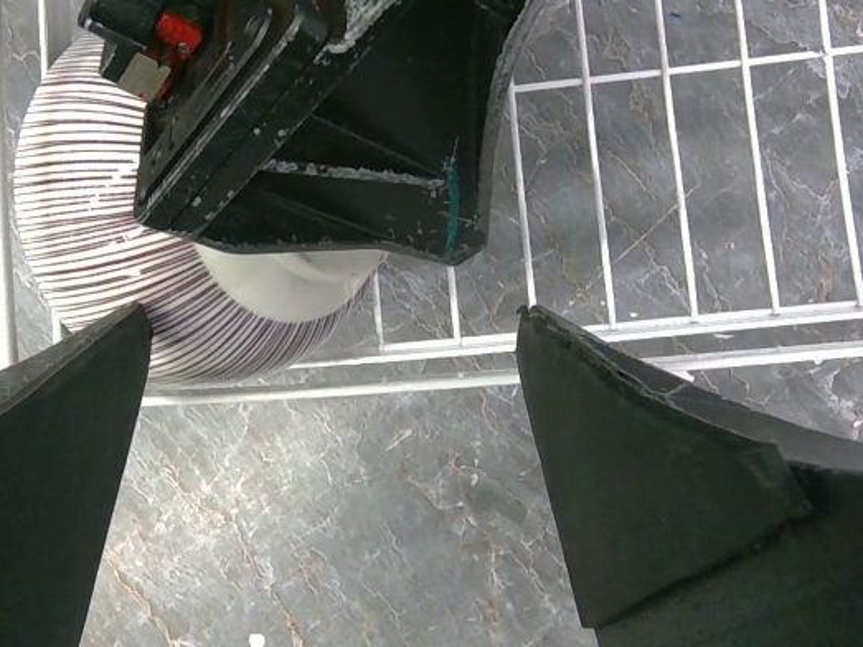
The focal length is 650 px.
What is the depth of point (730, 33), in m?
0.259
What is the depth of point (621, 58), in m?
0.262
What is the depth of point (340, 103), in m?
0.111
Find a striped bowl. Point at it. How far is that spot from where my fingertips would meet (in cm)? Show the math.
Where the fingertips would meet: at (330, 325), depth ≈ 14.9 cm
Striped bowl: at (233, 317), depth ≈ 15.0 cm
Forward = object depth − fingertip depth = 15.0 − 14.9 = 0.1 cm
Right of the fingertips ≈ -2.3 cm
Down from the fingertips ≈ -0.2 cm
Straight-line distance = √(forward² + right² + down²) = √(0.1² + (-2.3)² + (-0.2)²) = 2.3 cm
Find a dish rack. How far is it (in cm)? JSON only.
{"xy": [703, 329], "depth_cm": 24.3}
